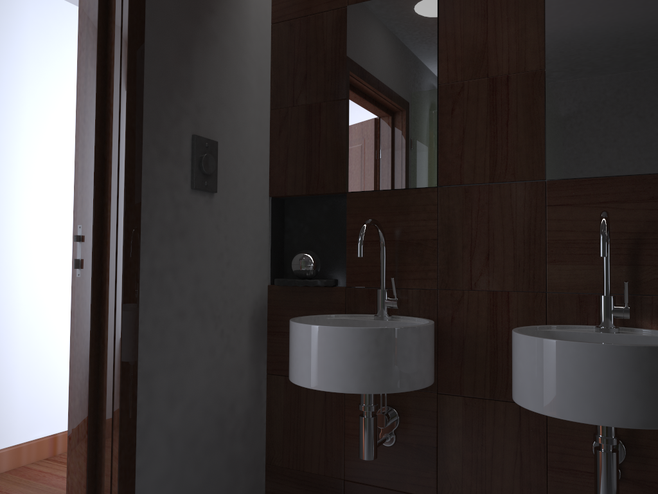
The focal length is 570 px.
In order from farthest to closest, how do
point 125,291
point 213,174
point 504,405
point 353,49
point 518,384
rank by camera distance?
point 353,49
point 213,174
point 504,405
point 125,291
point 518,384

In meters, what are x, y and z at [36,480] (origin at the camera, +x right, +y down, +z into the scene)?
(-1.38, 1.10, 2.69)

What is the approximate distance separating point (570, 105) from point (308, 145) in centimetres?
85

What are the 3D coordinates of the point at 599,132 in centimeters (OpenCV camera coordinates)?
(74, -31, 156)

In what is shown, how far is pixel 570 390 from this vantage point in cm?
120

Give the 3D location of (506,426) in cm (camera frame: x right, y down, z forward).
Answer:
(51, 52, 165)

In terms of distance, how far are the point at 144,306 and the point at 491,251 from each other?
100 cm

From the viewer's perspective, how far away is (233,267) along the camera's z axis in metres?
1.88

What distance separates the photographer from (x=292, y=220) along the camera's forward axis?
215 cm

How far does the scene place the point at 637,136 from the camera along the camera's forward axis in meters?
1.51

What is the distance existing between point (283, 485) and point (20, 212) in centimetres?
196

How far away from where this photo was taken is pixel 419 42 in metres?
1.81

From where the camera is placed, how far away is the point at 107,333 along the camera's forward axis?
4.86 feet

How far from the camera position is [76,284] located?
1.50 meters

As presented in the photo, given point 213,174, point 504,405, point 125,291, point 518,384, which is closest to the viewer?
point 518,384

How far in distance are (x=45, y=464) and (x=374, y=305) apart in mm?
2109

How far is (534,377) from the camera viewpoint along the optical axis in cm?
127

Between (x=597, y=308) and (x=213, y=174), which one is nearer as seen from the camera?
(x=597, y=308)

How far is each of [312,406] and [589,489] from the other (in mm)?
869

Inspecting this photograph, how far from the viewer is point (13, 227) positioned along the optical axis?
9.40 feet

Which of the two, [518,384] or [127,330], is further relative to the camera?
[127,330]

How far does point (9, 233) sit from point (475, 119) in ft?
7.71

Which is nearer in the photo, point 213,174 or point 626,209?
point 626,209
